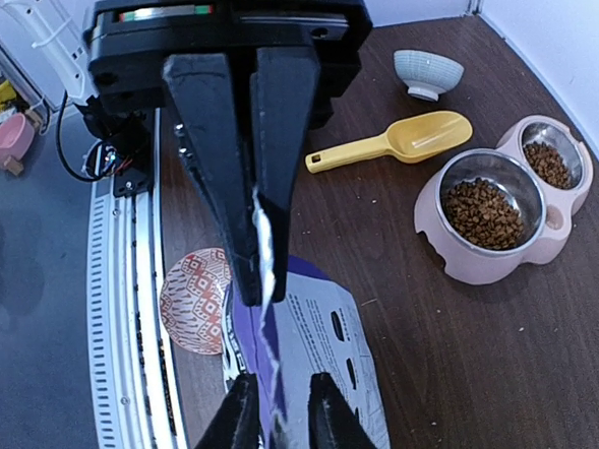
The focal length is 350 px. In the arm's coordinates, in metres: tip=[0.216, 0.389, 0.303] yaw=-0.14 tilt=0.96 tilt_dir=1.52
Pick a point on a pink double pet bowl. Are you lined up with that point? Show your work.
Pink double pet bowl: pixel (548, 207)
Going straight down, the gripper lands at: (295, 387)
Gap right in the image ≈ 0.303 m
Gap up in the image ≈ 0.165 m
Image right, in the arm's axes = (cos(yaw), sin(yaw)) = (cos(-0.14), sin(-0.14)) = (0.990, -0.140)
Image up, in the arm's axes = (-sin(yaw), cos(yaw)) = (0.140, 0.990)
Move = gap right · image right + gap up · image up = 0.303 · (0.990, -0.140) + 0.165 · (0.140, 0.990) = (0.323, 0.121) m
Target = tip + move = (0.216, 0.389) + (0.323, 0.121) = (0.539, 0.510) m
Length of the move = √(0.323² + 0.121²) = 0.345 m
Lined up (within 0.02 m)? 0.345 ≥ 0.02, so no
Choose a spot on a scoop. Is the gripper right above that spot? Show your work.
Scoop: pixel (412, 139)
Going straight down, the gripper lands at: (295, 387)
Gap right in the image ≈ 0.145 m
Gap up in the image ≈ 0.291 m
Image right, in the arm's axes = (cos(yaw), sin(yaw)) = (cos(-0.14), sin(-0.14)) = (0.990, -0.140)
Image up, in the arm's axes = (-sin(yaw), cos(yaw)) = (0.140, 0.990)
Move = gap right · image right + gap up · image up = 0.145 · (0.990, -0.140) + 0.291 · (0.140, 0.990) = (0.184, 0.268) m
Target = tip + move = (0.216, 0.389) + (0.184, 0.268) = (0.400, 0.657) m
Length of the move = √(0.184² + 0.268²) = 0.325 m
Lined up (within 0.02 m)? 0.325 ≥ 0.02, so no
